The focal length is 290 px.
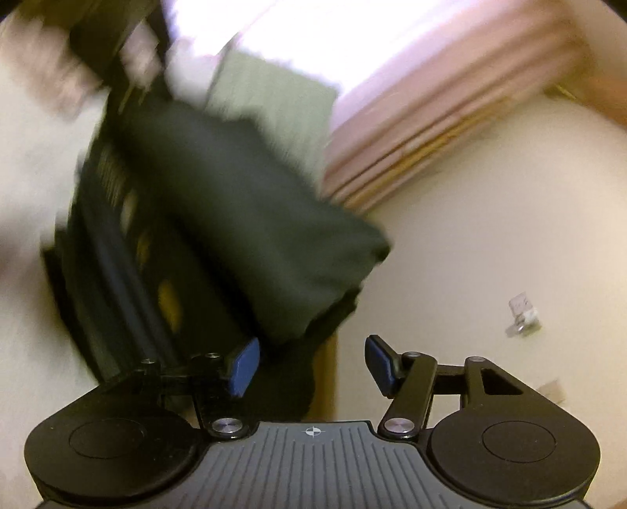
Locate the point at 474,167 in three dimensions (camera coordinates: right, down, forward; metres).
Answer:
(1.110, -0.653, 1.637)

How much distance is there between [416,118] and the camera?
1.698 m

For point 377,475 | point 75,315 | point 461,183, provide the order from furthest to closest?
point 461,183 > point 75,315 > point 377,475

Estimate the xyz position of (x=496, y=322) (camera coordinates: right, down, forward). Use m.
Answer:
(0.807, 0.251, 1.041)

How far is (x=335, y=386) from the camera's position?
4.965ft

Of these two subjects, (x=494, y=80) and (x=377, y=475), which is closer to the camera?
(x=377, y=475)

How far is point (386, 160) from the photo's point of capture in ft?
6.378

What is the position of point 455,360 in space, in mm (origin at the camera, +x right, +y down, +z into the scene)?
(639, 423, 1105)

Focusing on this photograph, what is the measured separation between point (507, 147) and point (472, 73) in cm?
56.2

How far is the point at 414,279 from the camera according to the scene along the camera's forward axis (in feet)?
5.142

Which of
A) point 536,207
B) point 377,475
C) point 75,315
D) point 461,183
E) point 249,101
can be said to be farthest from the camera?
point 461,183

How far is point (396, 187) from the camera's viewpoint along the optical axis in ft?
6.758

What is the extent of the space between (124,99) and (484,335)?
4.428ft

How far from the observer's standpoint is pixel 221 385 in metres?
0.073

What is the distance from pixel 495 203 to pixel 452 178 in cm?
46.2

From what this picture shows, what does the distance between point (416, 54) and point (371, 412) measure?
2.103 m

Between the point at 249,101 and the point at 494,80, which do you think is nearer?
the point at 249,101

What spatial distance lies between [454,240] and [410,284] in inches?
14.05

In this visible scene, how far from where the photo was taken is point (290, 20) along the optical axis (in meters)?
1.261

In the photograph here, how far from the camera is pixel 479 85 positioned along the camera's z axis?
4.720 ft

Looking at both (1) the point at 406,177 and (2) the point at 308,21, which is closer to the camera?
(2) the point at 308,21

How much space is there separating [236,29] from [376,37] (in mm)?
865

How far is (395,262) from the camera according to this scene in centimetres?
177.0
